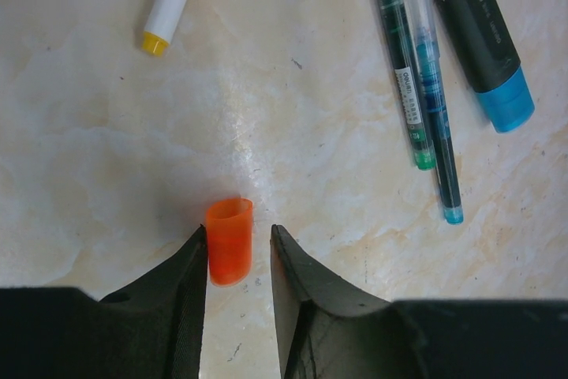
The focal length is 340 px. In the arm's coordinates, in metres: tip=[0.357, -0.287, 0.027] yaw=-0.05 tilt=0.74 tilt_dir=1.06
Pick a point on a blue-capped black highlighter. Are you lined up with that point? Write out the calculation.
Blue-capped black highlighter: pixel (489, 55)
Going straight down, the gripper lands at: (241, 233)
Offset right in the image ≈ 0.131 m
Offset up in the image ≈ 0.082 m
Image right, in the arm's axes = (cos(yaw), sin(yaw)) = (cos(-0.05), sin(-0.05)) = (0.999, -0.050)
Image up, in the arm's axes = (-sin(yaw), cos(yaw)) = (0.050, 0.999)
Move = offset right · image right + offset up · image up = 0.131 · (0.999, -0.050) + 0.082 · (0.050, 0.999) = (0.135, 0.075) m
Target = tip + move = (0.357, -0.287) + (0.135, 0.075) = (0.492, -0.212) m
Length of the move = √(0.135² + 0.075²) = 0.154 m
Lined up (within 0.02 m)? 0.154 ≥ 0.02, so no
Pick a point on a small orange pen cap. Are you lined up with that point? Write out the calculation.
Small orange pen cap: pixel (229, 251)
Going straight down, the gripper lands at: (241, 233)
Offset right in the image ≈ -0.010 m
Offset up in the image ≈ -0.002 m
Image right, in the arm's axes = (cos(yaw), sin(yaw)) = (cos(-0.05), sin(-0.05)) = (0.999, -0.050)
Image up, in the arm's axes = (-sin(yaw), cos(yaw)) = (0.050, 0.999)
Move = offset right · image right + offset up · image up = -0.010 · (0.999, -0.050) + (-0.002) · (0.050, 0.999) = (-0.010, -0.001) m
Target = tip + move = (0.357, -0.287) + (-0.010, -0.001) = (0.347, -0.288) m
Length of the move = √((-0.010)² + (-0.001)²) = 0.010 m
Lined up (within 0.02 m)? 0.010 < 0.02, so yes
